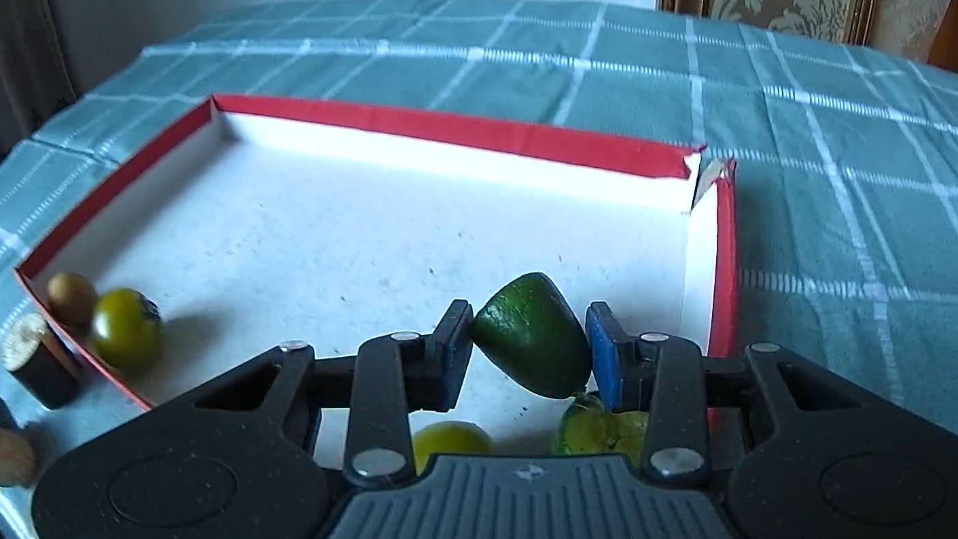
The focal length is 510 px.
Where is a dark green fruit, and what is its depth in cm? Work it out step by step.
Location: (528, 332)
Edges: (504, 372), (572, 312)
Span in pixels = sqrt((572 - 504)^2 + (372 - 312)^2) = 91 px
True span ≈ 2.4 cm
Depth = focal length * true span / span in pixels = 510 * 2.4 / 91 = 13.5 cm
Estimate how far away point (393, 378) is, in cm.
7.8
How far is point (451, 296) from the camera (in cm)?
21.1
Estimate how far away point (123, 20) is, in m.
0.742
